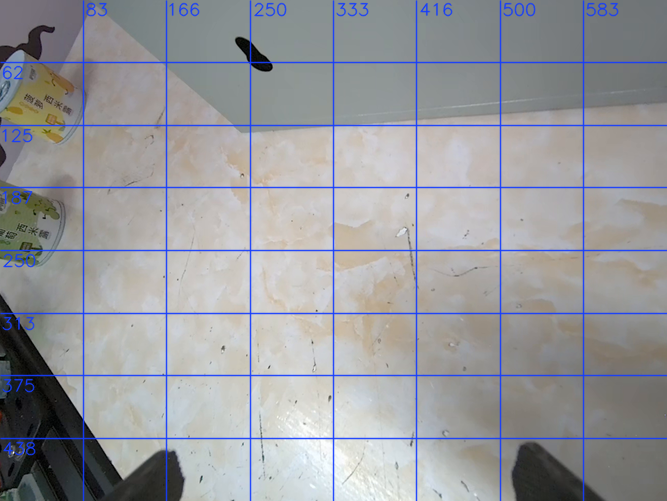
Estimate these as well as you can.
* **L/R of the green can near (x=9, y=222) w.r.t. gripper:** left
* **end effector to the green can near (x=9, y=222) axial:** 27 cm
